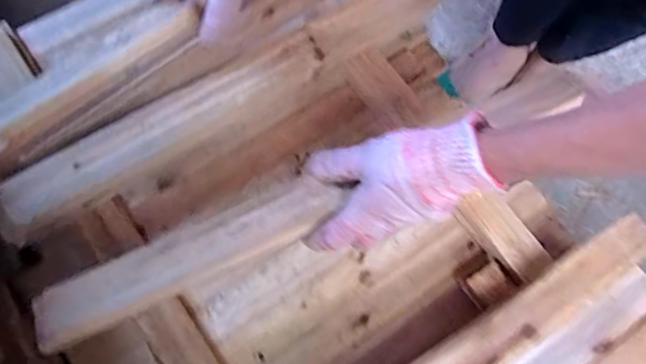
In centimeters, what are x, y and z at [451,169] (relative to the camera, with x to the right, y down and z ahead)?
(9.3, -0.9, 33.7)

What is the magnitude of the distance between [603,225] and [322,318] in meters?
0.524

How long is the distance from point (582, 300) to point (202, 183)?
40.2 cm

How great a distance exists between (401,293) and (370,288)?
33 millimetres

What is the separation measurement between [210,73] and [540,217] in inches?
15.28

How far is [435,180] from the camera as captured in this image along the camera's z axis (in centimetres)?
34.5

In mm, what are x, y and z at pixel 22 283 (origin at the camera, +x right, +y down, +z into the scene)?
(-301, 101, 481)

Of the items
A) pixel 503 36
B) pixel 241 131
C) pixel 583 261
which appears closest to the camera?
pixel 583 261

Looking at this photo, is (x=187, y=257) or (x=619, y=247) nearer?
(x=187, y=257)

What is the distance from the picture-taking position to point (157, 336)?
0.444 metres

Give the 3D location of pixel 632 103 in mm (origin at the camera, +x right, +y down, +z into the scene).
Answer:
(185, -47, 277)

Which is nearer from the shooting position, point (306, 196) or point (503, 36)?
point (306, 196)

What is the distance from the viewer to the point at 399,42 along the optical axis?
0.583 metres

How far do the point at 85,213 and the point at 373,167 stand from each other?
0.290m

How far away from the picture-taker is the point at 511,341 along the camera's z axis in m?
0.427

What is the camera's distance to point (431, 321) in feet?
1.597

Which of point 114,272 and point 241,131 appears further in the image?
point 241,131

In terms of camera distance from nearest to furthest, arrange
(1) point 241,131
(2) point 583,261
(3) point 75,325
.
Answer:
(3) point 75,325
(2) point 583,261
(1) point 241,131

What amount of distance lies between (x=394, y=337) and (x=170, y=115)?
1.034 ft

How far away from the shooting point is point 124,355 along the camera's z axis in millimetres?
475

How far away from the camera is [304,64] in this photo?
1.577 feet

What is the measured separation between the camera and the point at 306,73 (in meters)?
0.491

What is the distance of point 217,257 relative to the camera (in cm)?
37.7
